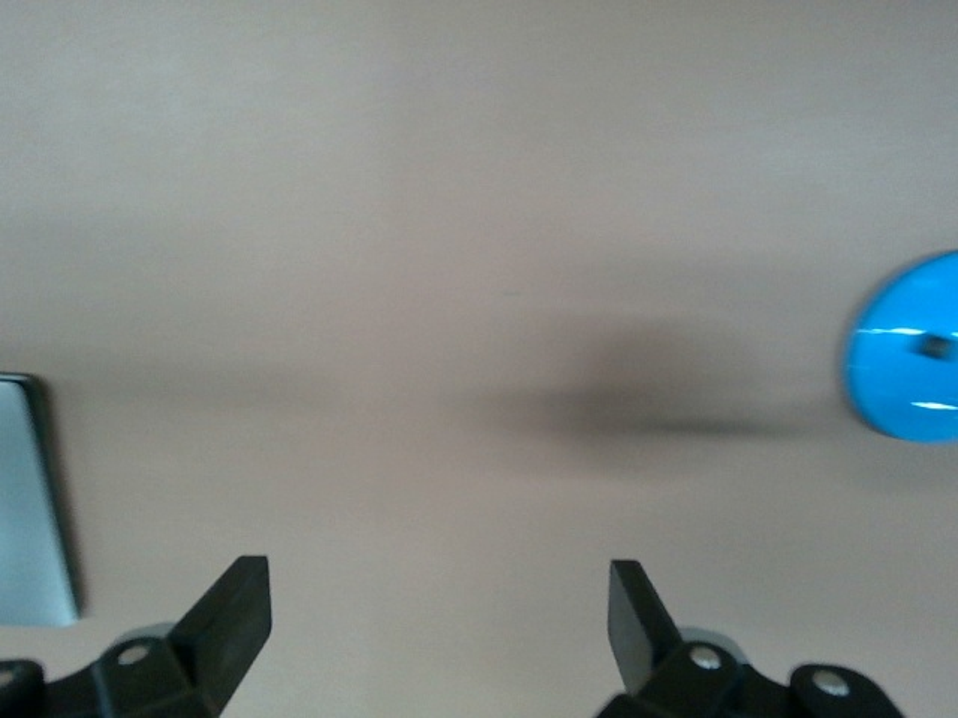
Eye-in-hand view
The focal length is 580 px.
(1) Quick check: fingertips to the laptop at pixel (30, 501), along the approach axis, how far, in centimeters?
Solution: 25.7
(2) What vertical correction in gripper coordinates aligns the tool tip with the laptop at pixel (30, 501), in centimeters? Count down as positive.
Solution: 7.4
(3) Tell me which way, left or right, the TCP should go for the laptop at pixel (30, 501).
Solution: left
